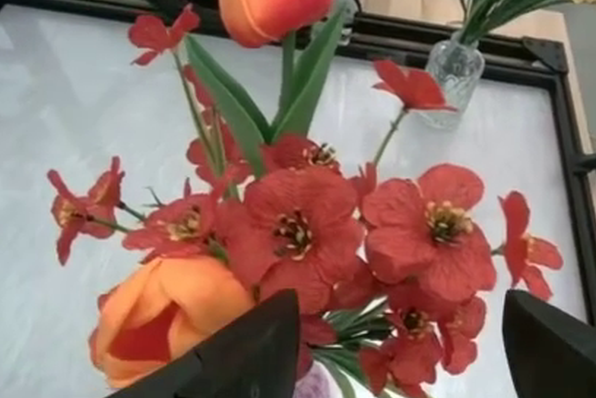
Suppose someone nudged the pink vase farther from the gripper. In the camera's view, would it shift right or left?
left
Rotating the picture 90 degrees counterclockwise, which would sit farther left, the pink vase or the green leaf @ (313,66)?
the green leaf
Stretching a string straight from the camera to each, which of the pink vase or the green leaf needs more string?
the pink vase
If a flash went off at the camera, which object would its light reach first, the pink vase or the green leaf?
the green leaf
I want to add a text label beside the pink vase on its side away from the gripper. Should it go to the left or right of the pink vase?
left
